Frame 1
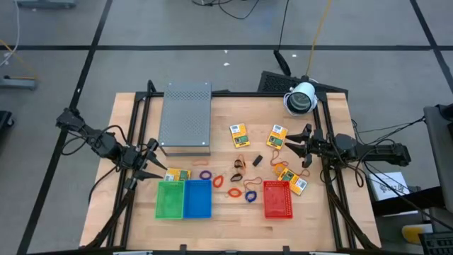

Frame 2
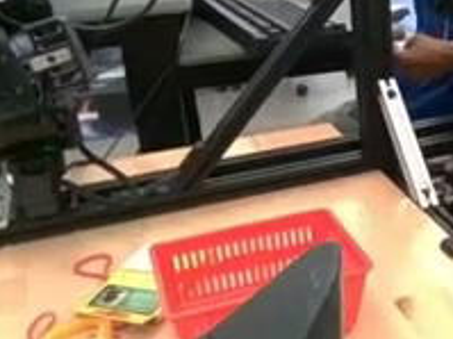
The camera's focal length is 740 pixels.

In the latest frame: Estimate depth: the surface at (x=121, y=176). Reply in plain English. It's roughly 83.7 cm from the lens.
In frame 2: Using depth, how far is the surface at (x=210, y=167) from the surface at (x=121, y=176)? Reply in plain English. Approximately 10.6 cm.
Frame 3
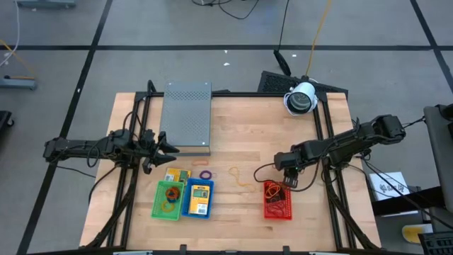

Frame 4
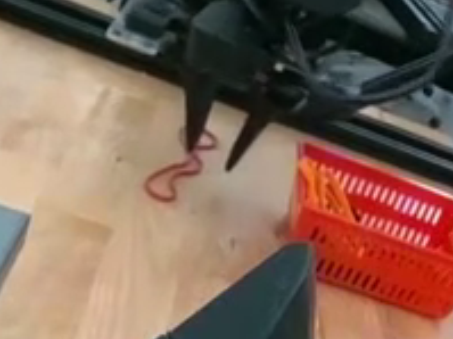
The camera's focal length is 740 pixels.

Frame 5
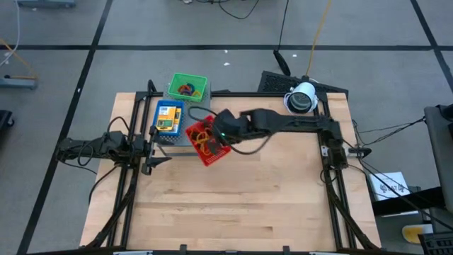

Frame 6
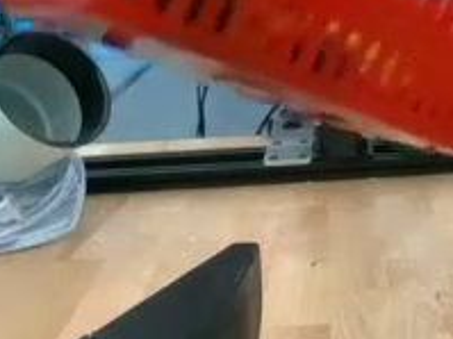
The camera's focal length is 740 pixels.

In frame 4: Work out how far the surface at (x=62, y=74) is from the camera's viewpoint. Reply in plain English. Estimated at 67.7 cm.
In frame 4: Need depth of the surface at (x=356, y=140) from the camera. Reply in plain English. It's 77.2 cm away.
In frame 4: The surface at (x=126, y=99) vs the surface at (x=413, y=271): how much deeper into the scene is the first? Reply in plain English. Around 17.0 cm deeper.
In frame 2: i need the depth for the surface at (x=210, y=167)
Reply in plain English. Depth: 79.2 cm.
